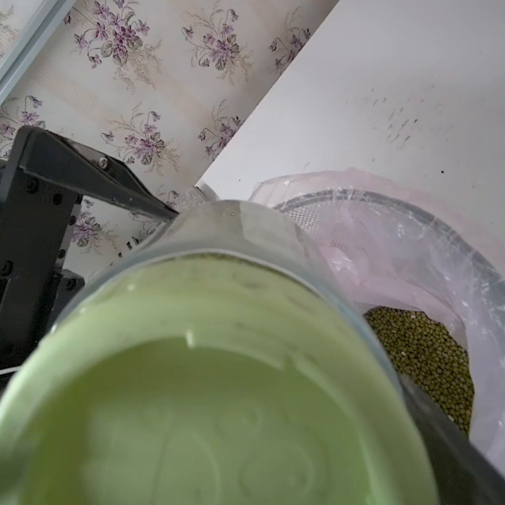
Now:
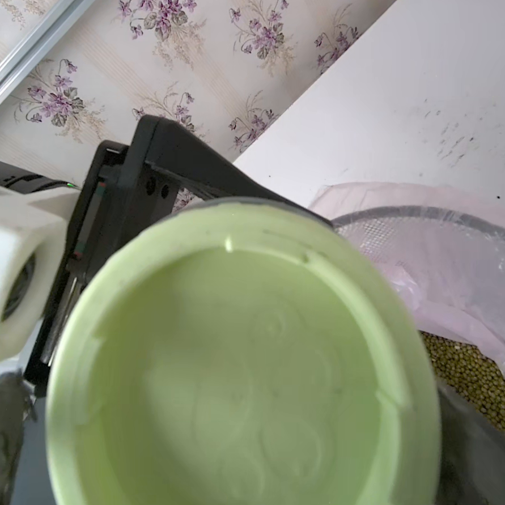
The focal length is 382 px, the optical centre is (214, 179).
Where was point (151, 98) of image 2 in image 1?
[118, 121]
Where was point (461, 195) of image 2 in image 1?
[365, 176]
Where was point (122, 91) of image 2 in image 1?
[88, 118]
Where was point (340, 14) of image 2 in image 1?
[291, 18]
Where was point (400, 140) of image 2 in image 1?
[353, 130]
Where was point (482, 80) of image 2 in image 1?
[420, 65]
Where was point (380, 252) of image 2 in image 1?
[313, 236]
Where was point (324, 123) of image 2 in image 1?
[284, 123]
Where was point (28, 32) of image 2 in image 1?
out of view
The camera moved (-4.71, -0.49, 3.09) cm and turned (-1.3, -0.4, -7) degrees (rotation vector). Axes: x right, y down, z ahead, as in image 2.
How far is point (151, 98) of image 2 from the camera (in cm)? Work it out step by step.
In image 1: (118, 121)
Lens distortion: small, but non-square pixels can throw off triangulation
Depth by eye ≈ 67.2 cm
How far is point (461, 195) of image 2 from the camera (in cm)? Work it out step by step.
In image 1: (365, 176)
Lens distortion: small
With the camera's turn undone = (365, 176) rotated by (1.3, 0.4, 7) degrees = (368, 186)
Shift in x = 368 - 461 = -93 px
Pixels from centre = 368 - 214 = 154 px
Depth = (focal length · move right - pixels from centre · move ahead) / shift = (382 · (-4.71) - 154 · 3.09) / (-93) = (-1799.22 - 475.86) / (-93) = -2275.08 / (-93) = 24.5 cm
